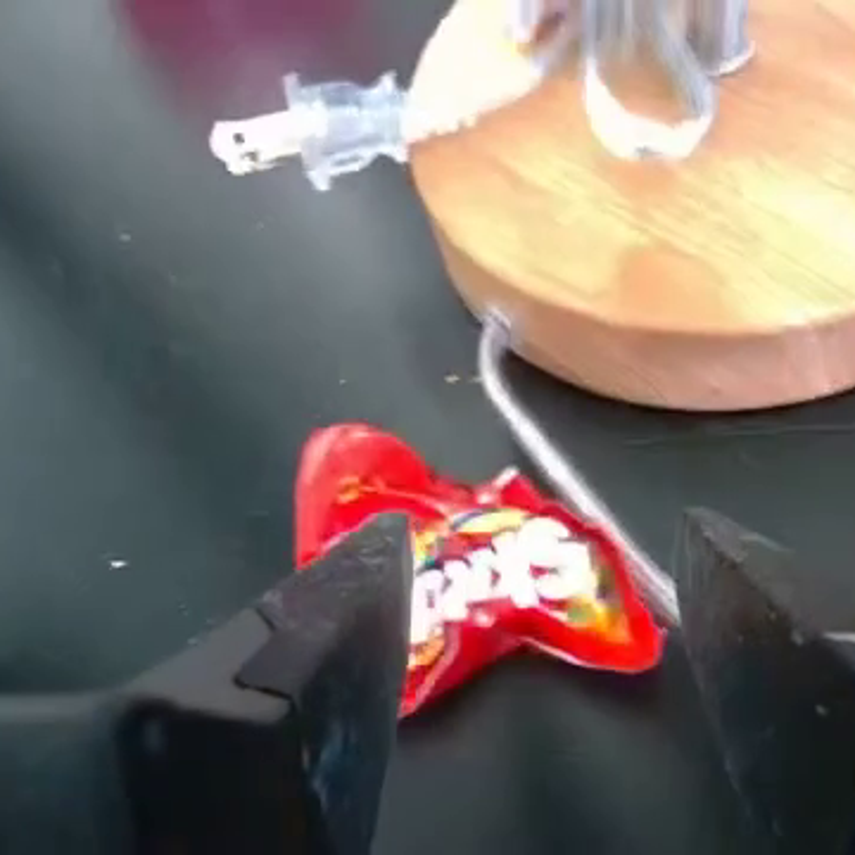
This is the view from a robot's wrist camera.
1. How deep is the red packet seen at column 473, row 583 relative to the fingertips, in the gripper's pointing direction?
Something like 0.8 in.
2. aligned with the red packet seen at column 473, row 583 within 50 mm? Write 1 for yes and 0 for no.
1
